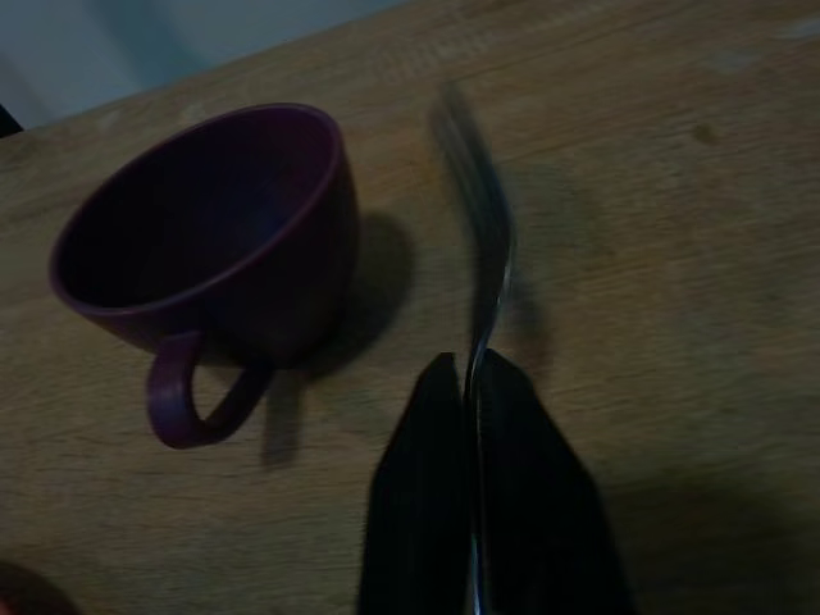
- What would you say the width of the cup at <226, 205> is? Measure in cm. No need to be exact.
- About 8 cm.
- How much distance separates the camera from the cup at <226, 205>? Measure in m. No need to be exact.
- About 0.21 m.
